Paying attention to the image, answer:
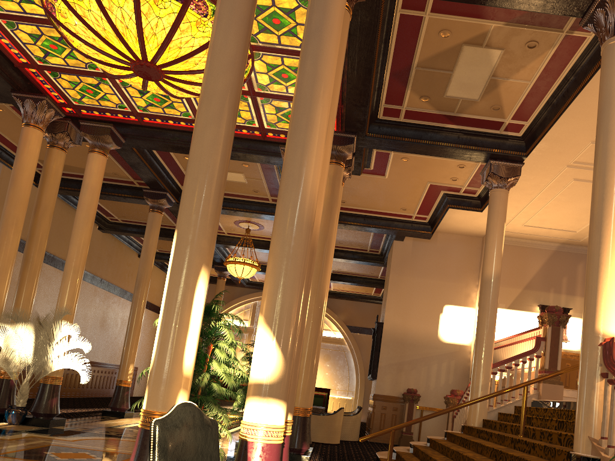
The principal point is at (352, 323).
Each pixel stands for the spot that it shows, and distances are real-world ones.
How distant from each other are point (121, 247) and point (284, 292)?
1829 centimetres

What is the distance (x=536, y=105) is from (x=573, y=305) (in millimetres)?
8124

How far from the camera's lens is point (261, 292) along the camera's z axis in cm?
2627

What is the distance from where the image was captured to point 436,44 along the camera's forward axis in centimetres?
733

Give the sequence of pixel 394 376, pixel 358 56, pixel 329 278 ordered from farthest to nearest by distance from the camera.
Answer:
1. pixel 394 376
2. pixel 329 278
3. pixel 358 56

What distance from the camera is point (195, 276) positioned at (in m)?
4.36

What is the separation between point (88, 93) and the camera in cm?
975

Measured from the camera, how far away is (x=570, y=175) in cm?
1100

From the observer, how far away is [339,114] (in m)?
9.32

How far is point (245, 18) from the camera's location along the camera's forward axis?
15.4 feet

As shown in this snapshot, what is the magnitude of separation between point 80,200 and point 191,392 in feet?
23.1

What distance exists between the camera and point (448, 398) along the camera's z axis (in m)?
11.0

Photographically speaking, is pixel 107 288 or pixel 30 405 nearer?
pixel 30 405

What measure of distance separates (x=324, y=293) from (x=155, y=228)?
6690 millimetres

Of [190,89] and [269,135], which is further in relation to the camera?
[269,135]

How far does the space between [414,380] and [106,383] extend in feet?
42.0

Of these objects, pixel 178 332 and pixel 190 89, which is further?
pixel 190 89

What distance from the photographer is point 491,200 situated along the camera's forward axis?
9.93m

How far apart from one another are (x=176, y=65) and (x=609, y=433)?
745 cm

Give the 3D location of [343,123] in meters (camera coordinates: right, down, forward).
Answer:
(-0.13, -3.54, 9.27)

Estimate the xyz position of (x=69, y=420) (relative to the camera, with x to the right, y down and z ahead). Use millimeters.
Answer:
(-5879, 2053, 11046)

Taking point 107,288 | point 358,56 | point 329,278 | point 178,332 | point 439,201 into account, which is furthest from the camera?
point 107,288

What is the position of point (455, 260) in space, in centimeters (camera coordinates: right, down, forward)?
(315, -186, 1549)
